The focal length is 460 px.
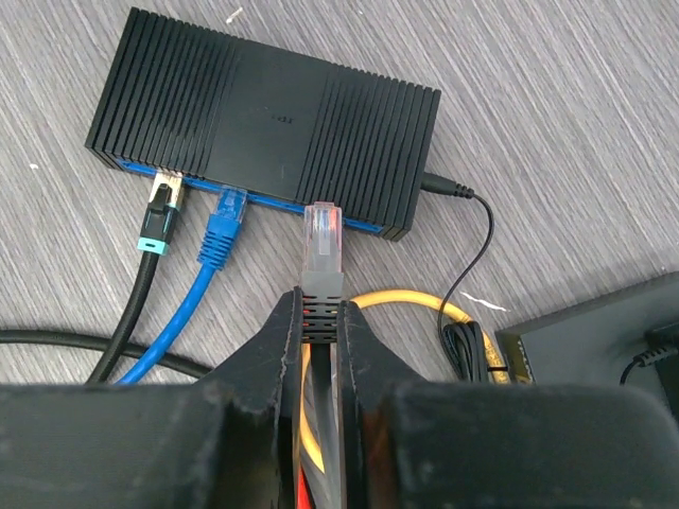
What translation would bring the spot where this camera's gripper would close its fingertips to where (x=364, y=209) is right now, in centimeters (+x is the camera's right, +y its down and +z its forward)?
(1.6, -3.6, 4.4)

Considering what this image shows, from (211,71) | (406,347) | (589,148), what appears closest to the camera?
(211,71)

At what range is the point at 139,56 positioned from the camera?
190 millimetres

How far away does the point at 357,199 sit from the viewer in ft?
0.636

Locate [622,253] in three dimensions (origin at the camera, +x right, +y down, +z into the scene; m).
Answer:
(0.142, 0.000, 0.231)

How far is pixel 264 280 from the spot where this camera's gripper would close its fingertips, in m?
0.070

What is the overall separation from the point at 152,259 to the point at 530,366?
0.548 ft

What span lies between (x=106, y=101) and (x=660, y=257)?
27.0 centimetres

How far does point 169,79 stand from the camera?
0.627ft

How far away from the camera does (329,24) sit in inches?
9.04

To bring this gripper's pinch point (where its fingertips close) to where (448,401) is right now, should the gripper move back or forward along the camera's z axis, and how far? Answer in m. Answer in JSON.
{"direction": "back", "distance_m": 0.116}

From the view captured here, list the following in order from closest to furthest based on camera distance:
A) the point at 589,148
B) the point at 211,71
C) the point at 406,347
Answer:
1. the point at 211,71
2. the point at 406,347
3. the point at 589,148

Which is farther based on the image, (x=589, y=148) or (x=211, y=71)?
(x=589, y=148)

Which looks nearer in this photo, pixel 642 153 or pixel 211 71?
pixel 211 71

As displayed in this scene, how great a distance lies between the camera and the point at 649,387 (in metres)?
0.196

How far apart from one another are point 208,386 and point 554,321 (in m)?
0.198

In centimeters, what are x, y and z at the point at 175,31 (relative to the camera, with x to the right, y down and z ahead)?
(-7.0, -9.6, 19.4)

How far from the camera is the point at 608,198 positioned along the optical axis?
0.767 ft

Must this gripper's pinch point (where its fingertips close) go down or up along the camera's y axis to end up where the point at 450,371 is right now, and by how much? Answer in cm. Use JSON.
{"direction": "down", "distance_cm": 3.8}

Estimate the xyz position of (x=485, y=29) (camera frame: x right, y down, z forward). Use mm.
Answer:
(75, -117, 238)

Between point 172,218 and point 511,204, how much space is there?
161 millimetres

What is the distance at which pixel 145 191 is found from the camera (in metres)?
0.212

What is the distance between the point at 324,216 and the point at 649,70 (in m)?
0.215

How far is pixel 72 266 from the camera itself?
0.205 metres

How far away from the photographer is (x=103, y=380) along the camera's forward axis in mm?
197

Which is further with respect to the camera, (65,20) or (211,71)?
(65,20)
